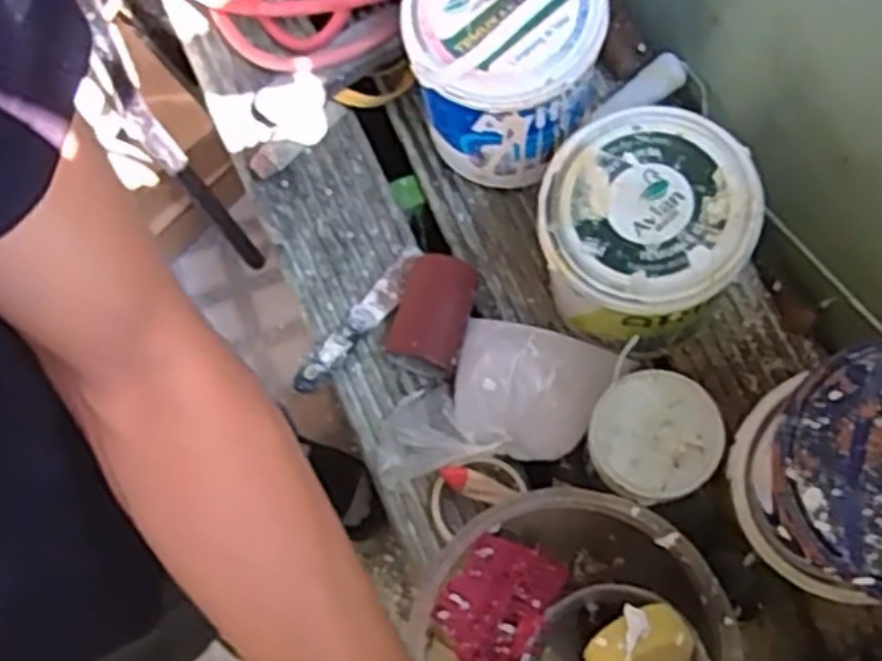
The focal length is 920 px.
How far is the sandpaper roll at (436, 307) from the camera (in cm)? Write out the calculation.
Endpoints: (450, 255), (415, 367)
Physical span ≈ 12.0 cm
Span in pixels = √((450 - 415)² + (367 - 255)²) = 117 px
Distance from the camera = focal length · physical span / span in pixels = 920 · 12.0 / 117 = 94.4 cm
